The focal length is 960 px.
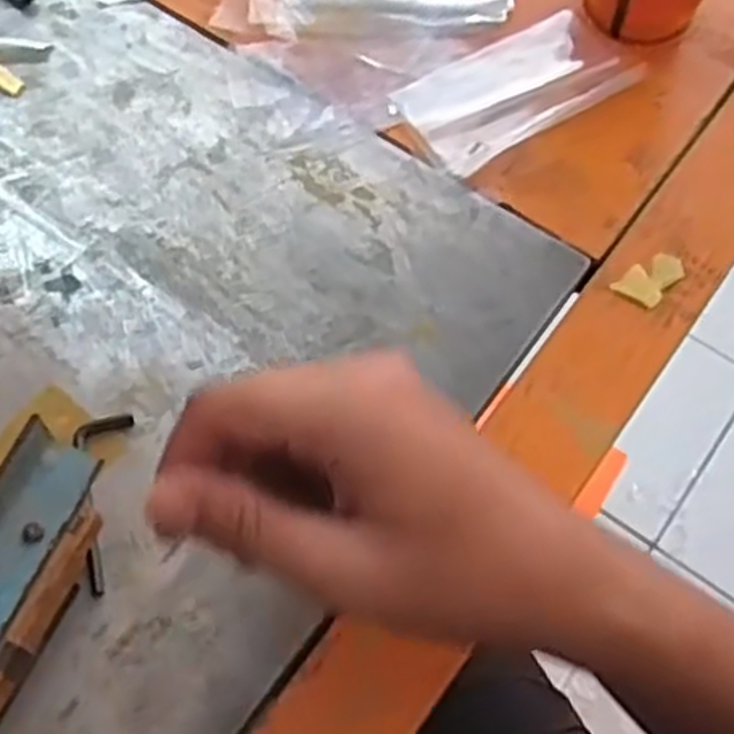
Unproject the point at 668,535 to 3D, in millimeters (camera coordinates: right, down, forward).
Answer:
(395, 220, 1282)

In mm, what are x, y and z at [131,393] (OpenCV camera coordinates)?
(-104, 11, 415)

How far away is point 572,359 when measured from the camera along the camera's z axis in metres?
0.44

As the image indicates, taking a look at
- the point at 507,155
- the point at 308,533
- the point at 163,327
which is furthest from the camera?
the point at 507,155

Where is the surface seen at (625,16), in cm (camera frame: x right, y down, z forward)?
(13.6, -18.5, 51.0)

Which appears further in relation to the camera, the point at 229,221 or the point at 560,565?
the point at 229,221

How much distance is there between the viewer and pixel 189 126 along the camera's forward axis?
0.49 metres

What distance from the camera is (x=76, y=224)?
0.46m

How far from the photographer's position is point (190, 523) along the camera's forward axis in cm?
28.9

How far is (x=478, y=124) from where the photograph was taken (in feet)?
1.61

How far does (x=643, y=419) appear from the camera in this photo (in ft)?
4.41

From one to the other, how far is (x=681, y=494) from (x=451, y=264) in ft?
3.14

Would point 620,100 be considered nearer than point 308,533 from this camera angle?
No

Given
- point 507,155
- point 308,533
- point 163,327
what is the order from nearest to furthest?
point 308,533 → point 163,327 → point 507,155

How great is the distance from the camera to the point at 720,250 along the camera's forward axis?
0.47 meters

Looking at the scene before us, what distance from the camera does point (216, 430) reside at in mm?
291

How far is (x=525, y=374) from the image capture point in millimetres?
431

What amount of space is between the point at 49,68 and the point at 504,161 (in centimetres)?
24.6

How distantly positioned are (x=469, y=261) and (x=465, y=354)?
0.162ft

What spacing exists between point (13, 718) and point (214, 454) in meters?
0.15

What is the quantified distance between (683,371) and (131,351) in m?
1.12

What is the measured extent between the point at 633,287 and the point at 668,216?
47 millimetres

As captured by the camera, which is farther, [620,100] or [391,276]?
[620,100]
